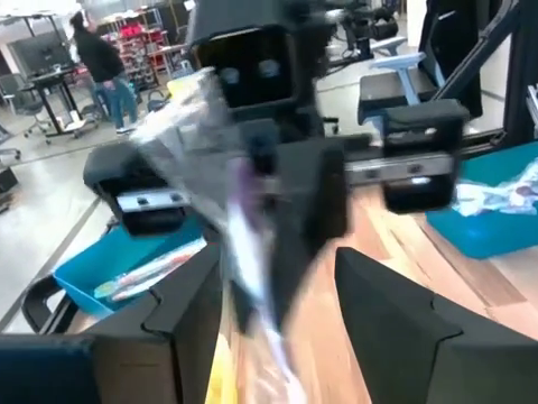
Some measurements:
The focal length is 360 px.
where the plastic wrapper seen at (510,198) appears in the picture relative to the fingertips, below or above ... above
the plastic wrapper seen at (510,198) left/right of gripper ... right
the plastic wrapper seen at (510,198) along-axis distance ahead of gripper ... 0.252 m
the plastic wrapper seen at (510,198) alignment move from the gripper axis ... right: 0.257 m and down: 0.063 m
